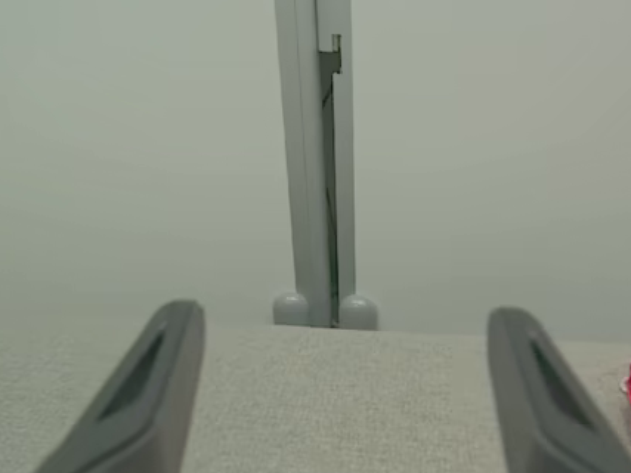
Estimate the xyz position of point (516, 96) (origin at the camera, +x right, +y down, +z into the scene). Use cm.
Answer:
(17.9, -12.4, 64.9)

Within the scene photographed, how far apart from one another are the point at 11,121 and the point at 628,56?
1.966 ft

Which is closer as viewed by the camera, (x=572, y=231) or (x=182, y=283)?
(x=572, y=231)

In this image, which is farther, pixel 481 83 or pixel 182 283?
pixel 182 283

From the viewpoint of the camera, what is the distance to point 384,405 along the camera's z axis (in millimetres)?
368

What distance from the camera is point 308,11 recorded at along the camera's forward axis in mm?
666

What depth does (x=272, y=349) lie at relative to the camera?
1.436ft

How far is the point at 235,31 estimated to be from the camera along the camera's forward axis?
684 mm

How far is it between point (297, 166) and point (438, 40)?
0.587ft

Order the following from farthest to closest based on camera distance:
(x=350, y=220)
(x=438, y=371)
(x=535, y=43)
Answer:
(x=350, y=220) → (x=535, y=43) → (x=438, y=371)

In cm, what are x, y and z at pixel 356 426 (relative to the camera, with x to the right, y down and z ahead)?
(2.0, 9.3, 35.0)

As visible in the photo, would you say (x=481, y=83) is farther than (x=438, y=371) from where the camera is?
Yes

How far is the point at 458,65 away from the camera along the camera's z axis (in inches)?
25.60

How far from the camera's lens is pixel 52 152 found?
77.2cm

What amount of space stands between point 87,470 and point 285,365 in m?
0.340

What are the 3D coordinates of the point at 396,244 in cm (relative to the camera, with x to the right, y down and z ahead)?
(8.1, 0.8, 73.0)

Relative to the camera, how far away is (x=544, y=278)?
708 mm

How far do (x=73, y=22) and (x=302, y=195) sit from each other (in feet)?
0.885

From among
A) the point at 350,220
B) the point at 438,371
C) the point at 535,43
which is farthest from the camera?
the point at 350,220

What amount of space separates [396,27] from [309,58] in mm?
86

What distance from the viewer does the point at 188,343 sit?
10.0 centimetres

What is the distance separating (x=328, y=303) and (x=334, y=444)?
0.445 metres

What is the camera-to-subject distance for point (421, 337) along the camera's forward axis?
46.7 centimetres
